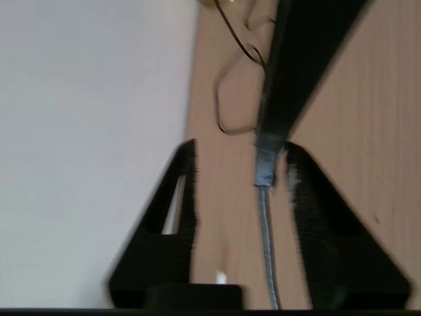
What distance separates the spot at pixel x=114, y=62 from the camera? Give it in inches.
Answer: 17.3
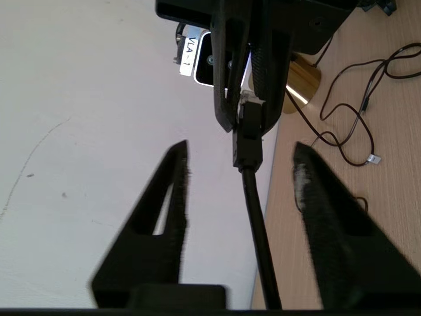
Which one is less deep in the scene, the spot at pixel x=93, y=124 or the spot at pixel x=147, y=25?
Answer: spot at pixel x=93, y=124
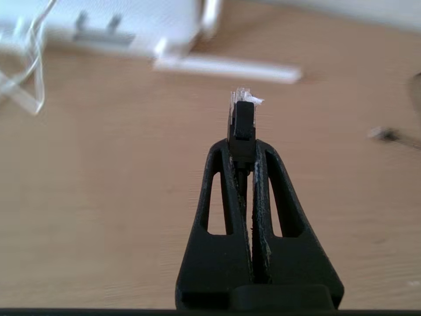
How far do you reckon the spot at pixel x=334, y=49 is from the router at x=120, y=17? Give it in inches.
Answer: 11.4
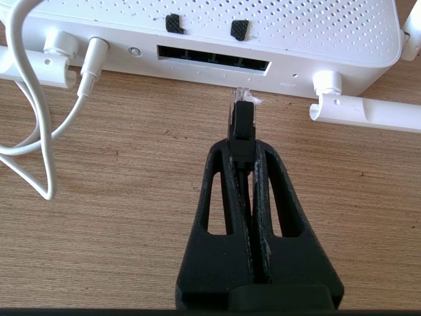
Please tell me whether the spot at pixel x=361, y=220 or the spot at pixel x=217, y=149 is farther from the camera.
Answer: spot at pixel x=361, y=220
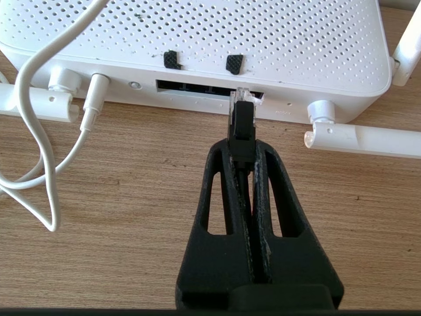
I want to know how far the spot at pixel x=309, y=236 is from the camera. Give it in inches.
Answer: 3.1
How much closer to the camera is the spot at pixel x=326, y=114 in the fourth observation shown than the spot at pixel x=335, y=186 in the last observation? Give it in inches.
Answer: 0.8
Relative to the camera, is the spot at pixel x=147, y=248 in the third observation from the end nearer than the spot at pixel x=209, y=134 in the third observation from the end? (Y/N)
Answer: Y
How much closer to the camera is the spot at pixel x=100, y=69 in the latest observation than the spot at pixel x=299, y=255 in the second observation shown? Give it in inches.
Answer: 11.5
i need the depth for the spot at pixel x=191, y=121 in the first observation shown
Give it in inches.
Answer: 21.7
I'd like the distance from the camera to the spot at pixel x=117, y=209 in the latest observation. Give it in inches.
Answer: 5.6
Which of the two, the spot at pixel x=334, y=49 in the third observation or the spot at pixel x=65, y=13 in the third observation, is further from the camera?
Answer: spot at pixel x=334, y=49 in the third observation
